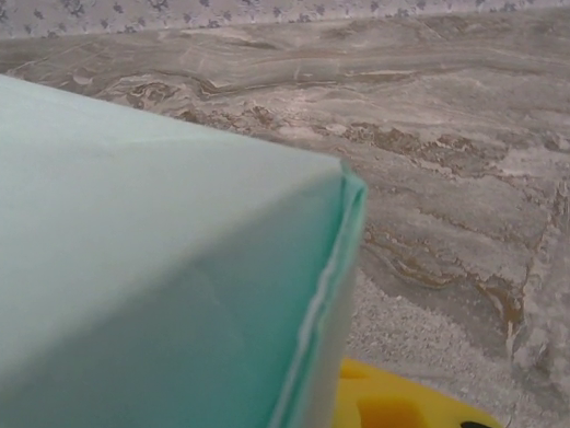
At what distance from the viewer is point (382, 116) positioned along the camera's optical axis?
36.3cm

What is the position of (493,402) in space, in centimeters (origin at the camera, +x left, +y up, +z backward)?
(-10.2, -9.2, -21.0)

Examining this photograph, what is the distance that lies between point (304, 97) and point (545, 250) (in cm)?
22.9

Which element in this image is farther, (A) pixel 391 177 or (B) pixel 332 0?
(B) pixel 332 0

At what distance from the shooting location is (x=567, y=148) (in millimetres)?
318

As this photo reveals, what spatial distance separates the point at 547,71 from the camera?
1.254ft

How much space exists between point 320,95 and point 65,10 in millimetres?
389

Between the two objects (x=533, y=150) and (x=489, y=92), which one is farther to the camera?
(x=489, y=92)

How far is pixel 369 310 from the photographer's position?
0.248 metres

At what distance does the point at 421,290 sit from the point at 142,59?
39.0 cm

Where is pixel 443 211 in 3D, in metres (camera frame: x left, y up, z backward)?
(-0.106, 0.001, -0.290)

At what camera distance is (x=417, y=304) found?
24.7 centimetres

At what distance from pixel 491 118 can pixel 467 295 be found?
16.9cm

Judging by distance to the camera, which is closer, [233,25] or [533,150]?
[533,150]

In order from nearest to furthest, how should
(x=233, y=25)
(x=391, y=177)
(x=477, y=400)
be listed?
(x=477, y=400)
(x=391, y=177)
(x=233, y=25)

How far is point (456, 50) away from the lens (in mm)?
419

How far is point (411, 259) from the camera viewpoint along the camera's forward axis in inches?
10.54

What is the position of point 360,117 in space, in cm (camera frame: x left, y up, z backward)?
(-6.4, 8.1, -36.5)

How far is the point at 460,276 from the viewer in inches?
10.13

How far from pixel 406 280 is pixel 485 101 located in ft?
0.640

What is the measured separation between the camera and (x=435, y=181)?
30.9 centimetres

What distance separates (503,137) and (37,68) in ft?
1.626

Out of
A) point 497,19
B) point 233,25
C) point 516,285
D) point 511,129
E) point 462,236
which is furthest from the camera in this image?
point 233,25
